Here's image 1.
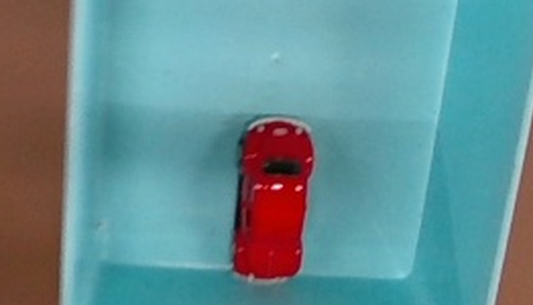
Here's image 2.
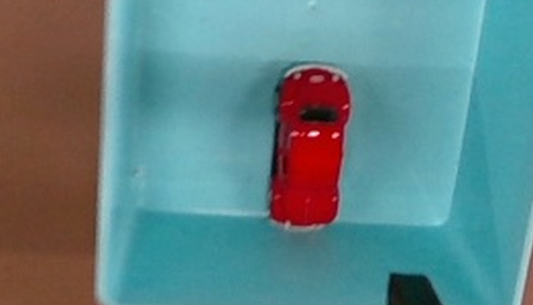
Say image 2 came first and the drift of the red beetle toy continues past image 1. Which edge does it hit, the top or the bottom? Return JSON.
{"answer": "the bottom"}

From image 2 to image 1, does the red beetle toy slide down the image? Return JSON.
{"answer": "yes"}

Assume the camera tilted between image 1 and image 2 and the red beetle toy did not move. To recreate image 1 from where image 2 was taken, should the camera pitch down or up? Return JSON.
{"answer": "up"}

